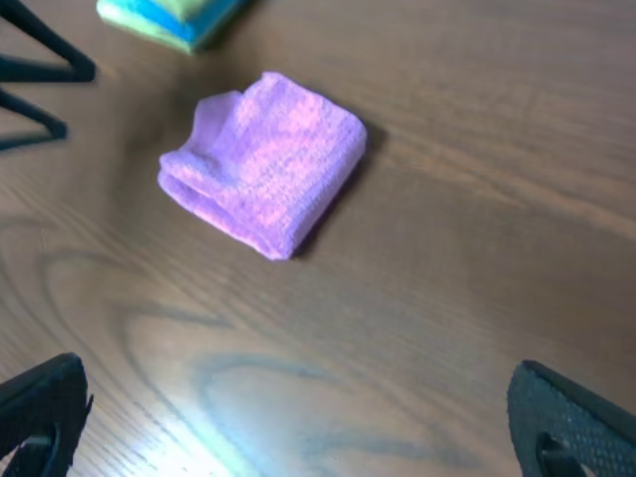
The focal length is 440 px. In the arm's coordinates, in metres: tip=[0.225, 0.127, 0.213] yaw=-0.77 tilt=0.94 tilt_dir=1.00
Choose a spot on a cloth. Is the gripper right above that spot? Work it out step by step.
Cloth: at (274, 160)
Going straight down, the gripper lands at: (382, 439)
Offset right in the image: about -0.067 m
Offset up in the image: about 0.207 m
Image right, in the arm's axes = (cos(yaw), sin(yaw)) = (cos(-0.77), sin(-0.77)) = (0.718, -0.696)
Image up, in the arm's axes = (-sin(yaw), cos(yaw)) = (0.696, 0.718)
Move = offset right * image right + offset up * image up = -0.067 * (0.718, -0.696) + 0.207 * (0.696, 0.718) = (0.096, 0.195) m
New position = tip + move = (0.225, 0.127) + (0.096, 0.195) = (0.321, 0.322) m
Length of the move = sqrt(0.096^2 + 0.195^2) = 0.217 m
Lined up (within 0.02 m)? 0.217 >= 0.02, so no
